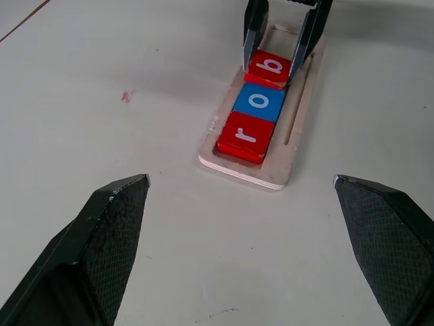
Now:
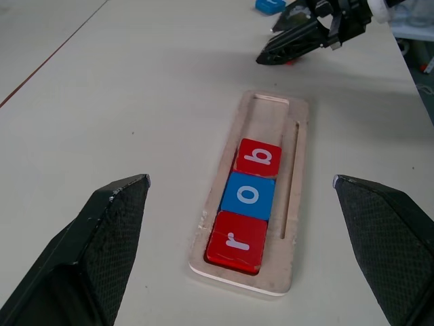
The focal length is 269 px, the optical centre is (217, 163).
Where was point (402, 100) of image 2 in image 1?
[421, 44]
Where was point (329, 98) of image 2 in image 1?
[347, 36]
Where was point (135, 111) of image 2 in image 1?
[158, 27]
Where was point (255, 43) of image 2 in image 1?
out of view
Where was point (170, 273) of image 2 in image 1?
[181, 160]
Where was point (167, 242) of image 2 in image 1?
[180, 136]
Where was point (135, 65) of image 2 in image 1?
out of view
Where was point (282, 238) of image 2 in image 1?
[285, 144]
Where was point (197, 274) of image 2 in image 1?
[205, 164]
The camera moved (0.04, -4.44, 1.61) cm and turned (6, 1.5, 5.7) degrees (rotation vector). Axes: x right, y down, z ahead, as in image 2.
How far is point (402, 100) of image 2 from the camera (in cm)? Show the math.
In image 1: (421, 44)
Lens distortion: small
With the camera's turn undone = (421, 44) rotated by (-6, -1.5, -5.7) degrees = (391, 60)
Shift in y = 60 − 100 = -40 px
Pixels from centre = 60 − 163 = -103 px
Depth = (focal length × move down − pixels from centre × move ahead) / shift = (269 × (-4.44) − (-103) × 1.61) / (-40) = (-1194.36 − (-165.83)) / (-40) = -1028.53 / (-40) = 25.7 cm
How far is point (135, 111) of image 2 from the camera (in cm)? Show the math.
In image 1: (158, 27)
Lens distortion: small
With the camera's turn undone = (158, 27) rotated by (-6, -1.5, -5.7) degrees = (142, 66)
Shift in y = 66 − 111 = -45 px
Pixels from centre = 66 − 163 = -97 px
Depth = (focal length × move down − pixels from centre × move ahead) / shift = (269 × (-4.44) − (-97) × 1.61) / (-45) = (-1194.36 − (-156.17)) / (-45) = -1038.19 / (-45) = 23.1 cm
